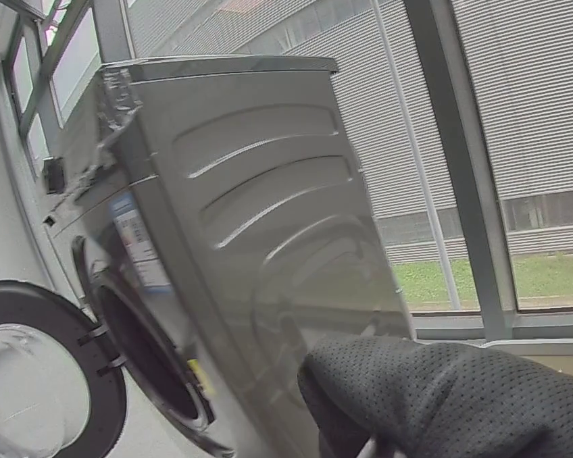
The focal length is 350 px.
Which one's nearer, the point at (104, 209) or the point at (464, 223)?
The point at (104, 209) is nearer.
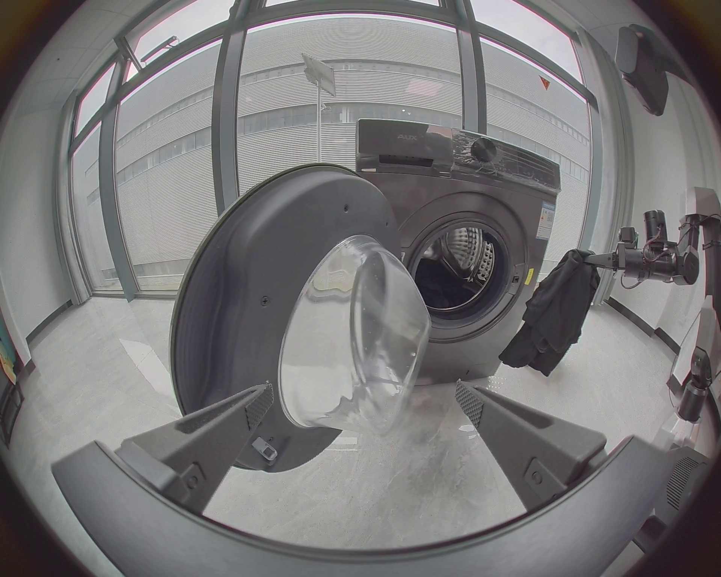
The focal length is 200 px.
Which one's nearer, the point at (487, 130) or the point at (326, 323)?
The point at (326, 323) is nearer.
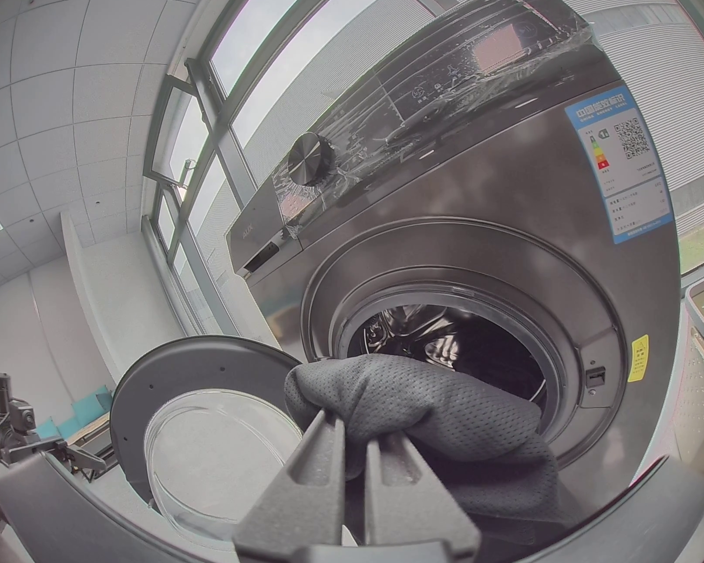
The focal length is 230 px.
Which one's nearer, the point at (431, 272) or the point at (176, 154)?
The point at (431, 272) is nearer.
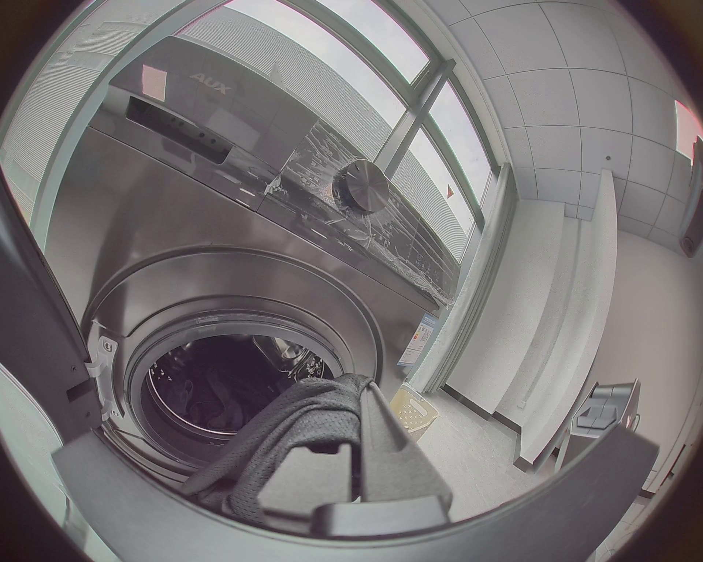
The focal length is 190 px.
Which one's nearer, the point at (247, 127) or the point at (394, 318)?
The point at (247, 127) is nearer.
